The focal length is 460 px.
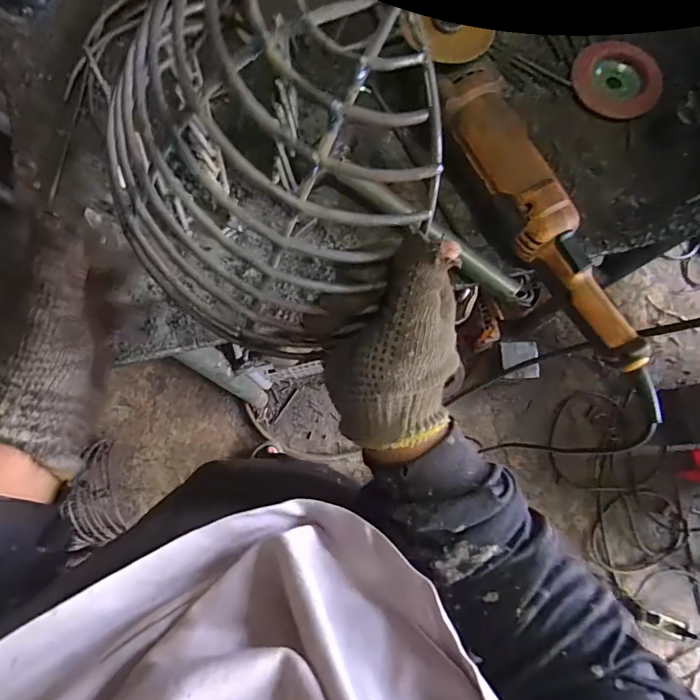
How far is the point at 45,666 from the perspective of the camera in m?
0.184

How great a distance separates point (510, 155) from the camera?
0.409 metres

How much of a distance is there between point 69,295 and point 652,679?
0.389 m

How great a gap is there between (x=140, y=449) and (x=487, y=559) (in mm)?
1214

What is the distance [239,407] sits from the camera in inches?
50.74

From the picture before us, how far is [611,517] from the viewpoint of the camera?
4.094 ft

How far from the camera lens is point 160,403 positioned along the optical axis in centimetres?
129.9

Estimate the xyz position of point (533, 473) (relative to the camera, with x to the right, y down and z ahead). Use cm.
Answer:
(50.4, 34.0, 125.7)

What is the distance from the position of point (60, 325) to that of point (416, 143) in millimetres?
382

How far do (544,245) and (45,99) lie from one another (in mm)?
518

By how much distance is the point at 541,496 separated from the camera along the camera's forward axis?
4.073 ft

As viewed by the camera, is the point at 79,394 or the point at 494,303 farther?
the point at 494,303

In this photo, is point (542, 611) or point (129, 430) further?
point (129, 430)

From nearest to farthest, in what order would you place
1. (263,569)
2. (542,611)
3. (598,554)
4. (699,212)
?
(263,569)
(542,611)
(699,212)
(598,554)

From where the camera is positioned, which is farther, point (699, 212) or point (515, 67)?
point (515, 67)

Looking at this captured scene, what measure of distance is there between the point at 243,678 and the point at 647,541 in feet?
4.623

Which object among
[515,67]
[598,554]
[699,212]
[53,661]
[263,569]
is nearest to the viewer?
[53,661]

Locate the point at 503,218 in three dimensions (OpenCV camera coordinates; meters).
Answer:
(0.141, -0.120, 0.419)

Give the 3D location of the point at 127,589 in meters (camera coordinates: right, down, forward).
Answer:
(-0.106, 0.114, 0.218)

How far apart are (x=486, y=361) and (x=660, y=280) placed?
61.1 cm

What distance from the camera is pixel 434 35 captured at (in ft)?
1.309

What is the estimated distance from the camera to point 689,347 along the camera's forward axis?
131.6 cm

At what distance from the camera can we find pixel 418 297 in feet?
0.779
